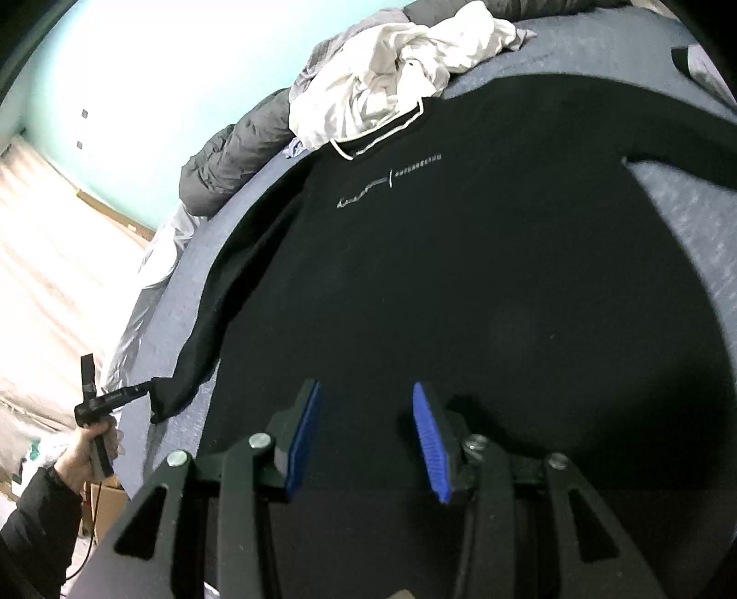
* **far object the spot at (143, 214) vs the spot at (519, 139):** The spot at (143, 214)
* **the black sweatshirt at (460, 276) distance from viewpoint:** 0.17 meters
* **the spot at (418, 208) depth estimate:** 0.22 meters
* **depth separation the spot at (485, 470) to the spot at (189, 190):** 0.80 meters
